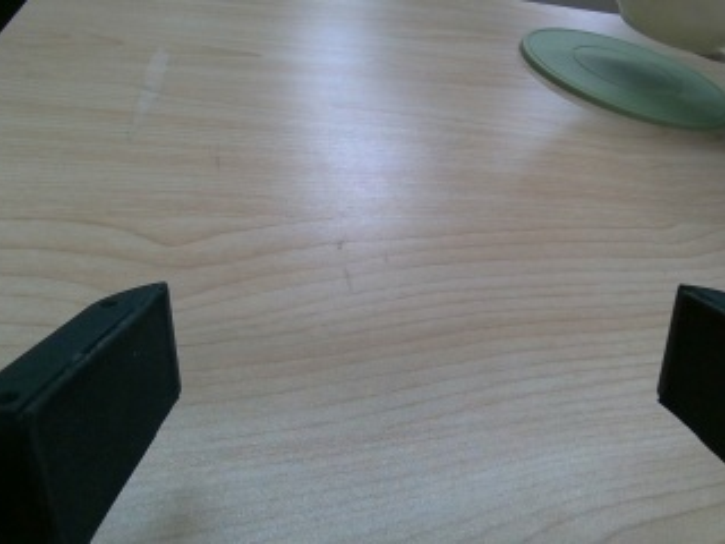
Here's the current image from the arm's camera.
<question>Tell me which of the spot at (406, 48) and the spot at (225, 334) is more distant from the lens.</question>
<answer>spot at (406, 48)</answer>
<question>Tell me which of the plate located at (630, 80) and the spot at (635, 171) is more distant from the lens.</question>
<answer>plate located at (630, 80)</answer>
<question>Tell me which of the spot at (617, 94) and the spot at (506, 332) is more distant from the lens.</question>
<answer>spot at (617, 94)</answer>
<question>Tell me which of the spot at (300, 91) and the spot at (295, 427) is more distant from the lens.</question>
<answer>spot at (300, 91)</answer>
<question>What's the distance between the spot at (406, 48) and the plate located at (630, 80), in centimeters? Number only.</question>
<answer>16.6</answer>
